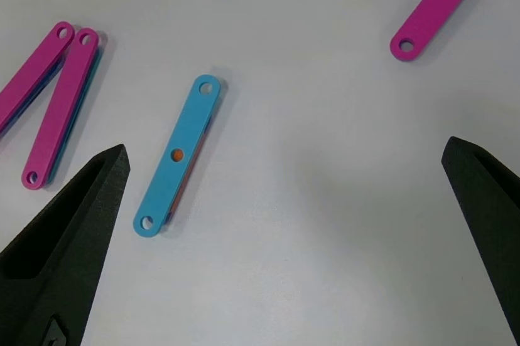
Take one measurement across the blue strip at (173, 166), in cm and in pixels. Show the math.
True size ≈ 11.8 cm
Edge pixels: (143, 236), (213, 76)
Apparent size = √((213 − 143)² + (236 − 76)²) = 175 px
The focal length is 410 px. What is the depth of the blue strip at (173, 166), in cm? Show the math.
Distance = focal length × true size / apparent size = 410 × 11.8 / 175 = 27.6 cm
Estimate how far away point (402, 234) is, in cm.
25.2
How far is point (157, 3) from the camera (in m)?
0.314
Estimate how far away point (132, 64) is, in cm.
31.0
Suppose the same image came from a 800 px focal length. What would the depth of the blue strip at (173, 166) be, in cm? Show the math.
Distance = focal length × true size / apparent size = 800 × 11.8 / 175 = 53.9 cm
